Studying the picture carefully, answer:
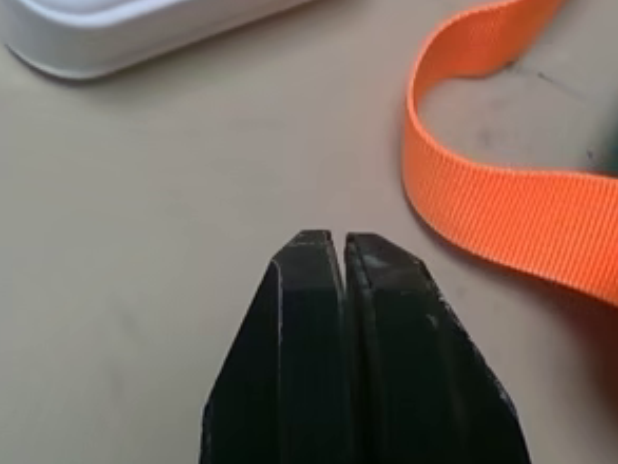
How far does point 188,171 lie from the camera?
17.5 cm

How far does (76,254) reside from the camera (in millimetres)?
163

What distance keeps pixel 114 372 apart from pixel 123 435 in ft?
0.04

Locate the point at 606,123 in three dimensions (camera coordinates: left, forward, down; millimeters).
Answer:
(-77, 217, -28)

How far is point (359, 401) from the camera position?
8.8cm

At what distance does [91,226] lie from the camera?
0.17 m

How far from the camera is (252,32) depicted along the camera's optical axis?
19.1 centimetres

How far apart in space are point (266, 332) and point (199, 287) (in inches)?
2.98

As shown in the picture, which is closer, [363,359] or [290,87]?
[363,359]

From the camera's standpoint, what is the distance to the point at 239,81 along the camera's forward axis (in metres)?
0.19

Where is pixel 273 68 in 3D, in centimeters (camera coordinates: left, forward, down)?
(0.8, 18.9, -3.8)

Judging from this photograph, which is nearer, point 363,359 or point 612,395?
point 363,359

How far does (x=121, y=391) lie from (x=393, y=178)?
78mm

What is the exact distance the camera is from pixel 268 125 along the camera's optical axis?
0.607 ft

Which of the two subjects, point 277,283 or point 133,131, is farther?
point 133,131

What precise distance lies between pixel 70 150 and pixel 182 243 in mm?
30

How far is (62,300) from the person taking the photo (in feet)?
0.53

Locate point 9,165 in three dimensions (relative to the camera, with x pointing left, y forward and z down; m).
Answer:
(0.060, 0.163, -0.013)

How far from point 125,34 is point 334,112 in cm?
5.1

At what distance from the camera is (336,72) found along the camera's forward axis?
0.638ft

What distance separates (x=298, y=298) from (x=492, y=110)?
0.407 feet
